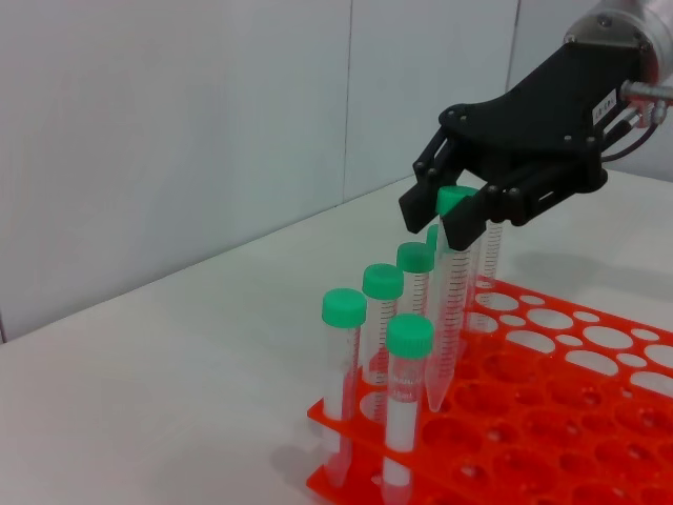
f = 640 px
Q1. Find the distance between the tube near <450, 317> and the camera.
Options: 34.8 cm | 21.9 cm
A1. 34.8 cm

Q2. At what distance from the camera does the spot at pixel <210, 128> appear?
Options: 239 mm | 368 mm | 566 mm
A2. 566 mm

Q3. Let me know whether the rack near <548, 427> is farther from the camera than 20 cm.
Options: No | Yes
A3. Yes

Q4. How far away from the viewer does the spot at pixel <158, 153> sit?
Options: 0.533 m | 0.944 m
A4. 0.533 m

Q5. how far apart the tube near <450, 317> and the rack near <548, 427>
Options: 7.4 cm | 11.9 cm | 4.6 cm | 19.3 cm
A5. 7.4 cm

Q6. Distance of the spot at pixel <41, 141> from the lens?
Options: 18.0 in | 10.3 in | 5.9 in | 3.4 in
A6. 18.0 in

